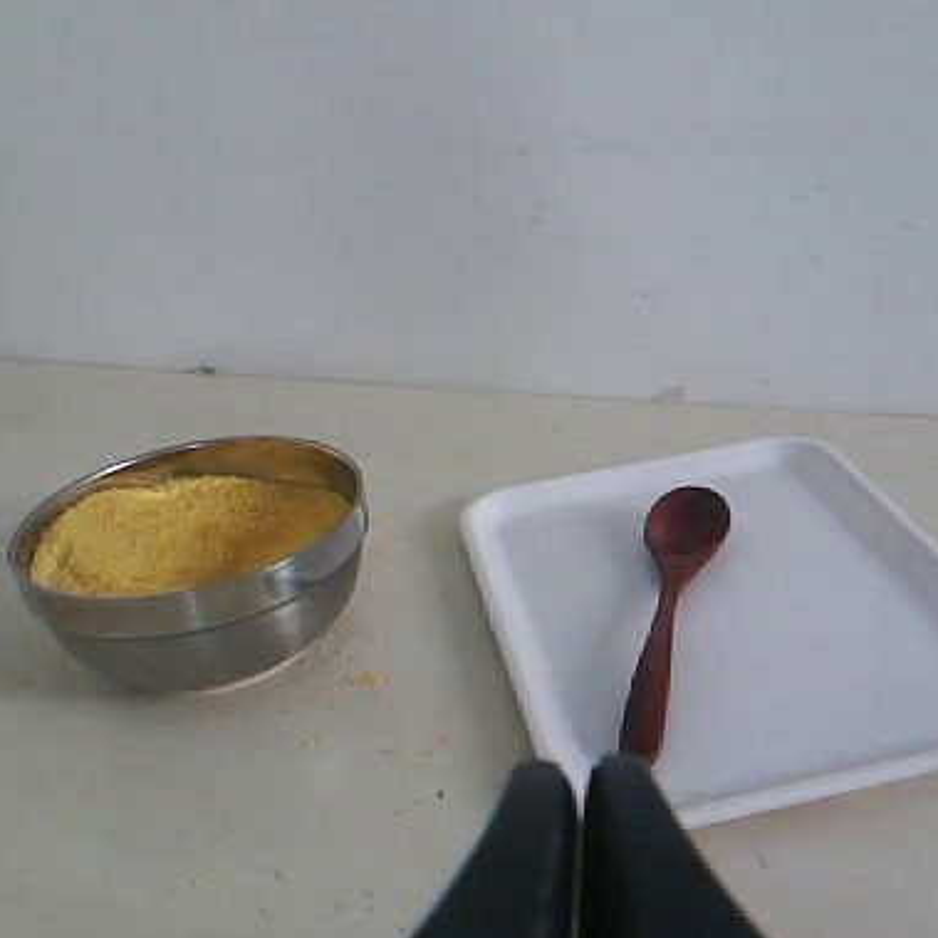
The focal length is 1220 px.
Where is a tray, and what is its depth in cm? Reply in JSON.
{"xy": [847, 659], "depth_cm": 48.2}
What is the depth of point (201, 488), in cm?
55.4
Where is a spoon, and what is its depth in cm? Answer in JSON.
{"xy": [686, 520], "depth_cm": 56.2}
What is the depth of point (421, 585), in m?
0.560
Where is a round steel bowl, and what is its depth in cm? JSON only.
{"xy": [204, 639], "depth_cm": 45.6}
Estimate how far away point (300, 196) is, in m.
0.722
